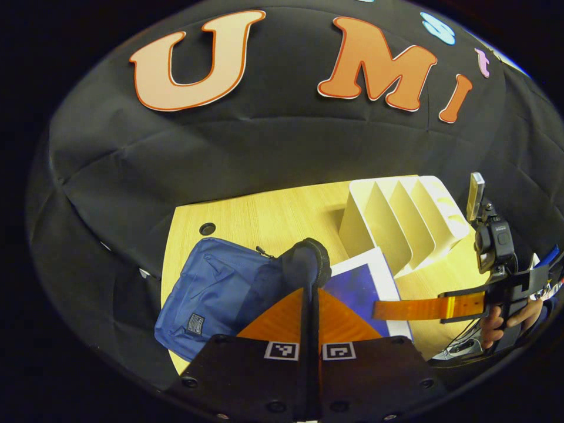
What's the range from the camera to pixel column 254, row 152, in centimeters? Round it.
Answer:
57 centimeters.
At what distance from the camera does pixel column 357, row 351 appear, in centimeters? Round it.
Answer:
5 centimeters.
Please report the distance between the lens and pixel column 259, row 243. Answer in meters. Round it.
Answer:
0.64 meters.
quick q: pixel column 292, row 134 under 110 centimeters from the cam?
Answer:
Yes.
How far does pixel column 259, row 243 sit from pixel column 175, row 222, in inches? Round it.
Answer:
16 inches.
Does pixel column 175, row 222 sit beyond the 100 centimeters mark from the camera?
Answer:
No.
